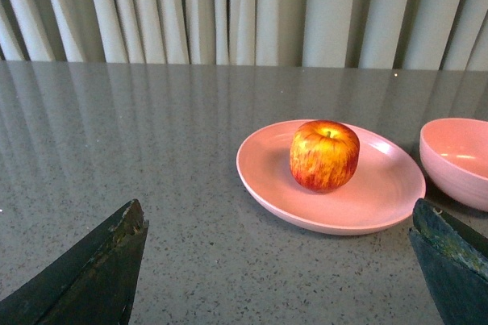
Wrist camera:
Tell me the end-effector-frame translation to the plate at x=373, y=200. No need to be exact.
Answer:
right 0.12 metres / down 0.15 metres / forward 0.17 metres
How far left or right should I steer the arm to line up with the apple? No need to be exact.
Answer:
right 0.07 metres
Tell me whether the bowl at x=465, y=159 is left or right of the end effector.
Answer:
right
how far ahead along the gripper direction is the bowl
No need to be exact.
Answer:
0.24 metres
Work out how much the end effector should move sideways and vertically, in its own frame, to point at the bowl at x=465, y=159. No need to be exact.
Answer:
right 0.26 metres / down 0.15 metres
